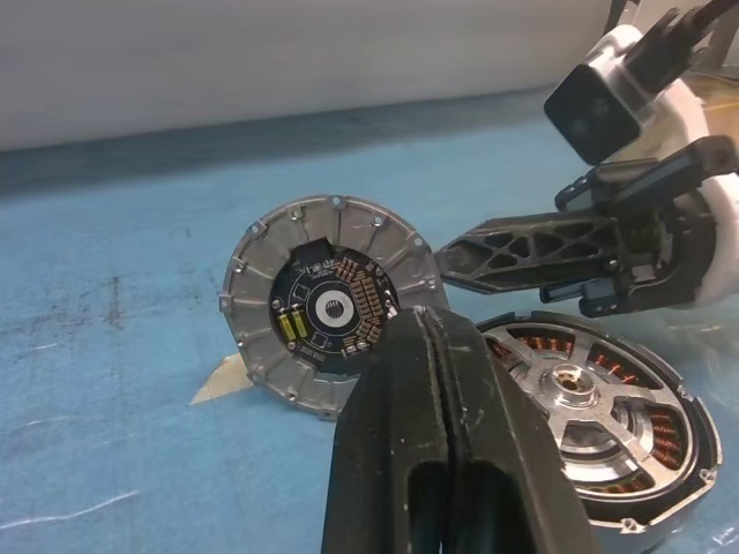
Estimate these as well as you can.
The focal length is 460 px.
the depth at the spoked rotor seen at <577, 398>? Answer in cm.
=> roughly 15.8 centimetres
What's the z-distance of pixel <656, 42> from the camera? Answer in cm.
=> roughly 17.2 centimetres
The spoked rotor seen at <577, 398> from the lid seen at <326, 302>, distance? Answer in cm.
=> roughly 9.9 centimetres
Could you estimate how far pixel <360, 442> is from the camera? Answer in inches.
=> roughly 2.5 inches
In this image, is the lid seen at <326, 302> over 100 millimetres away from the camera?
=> yes
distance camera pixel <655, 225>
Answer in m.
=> roughly 0.180 metres
